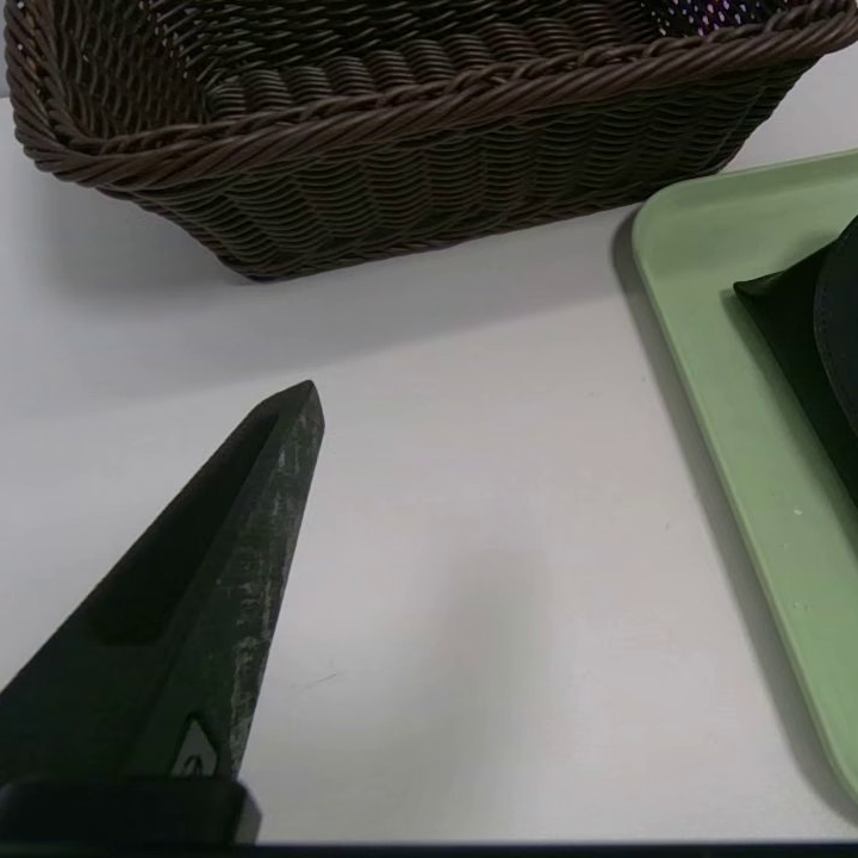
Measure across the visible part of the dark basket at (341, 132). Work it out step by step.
True span ~ 26.6 cm
Edge pixels: (18, 139), (745, 139)
Span in the image = 745 - 18 = 727 px
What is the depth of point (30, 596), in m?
0.267
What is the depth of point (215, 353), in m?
0.316
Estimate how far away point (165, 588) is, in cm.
7.9
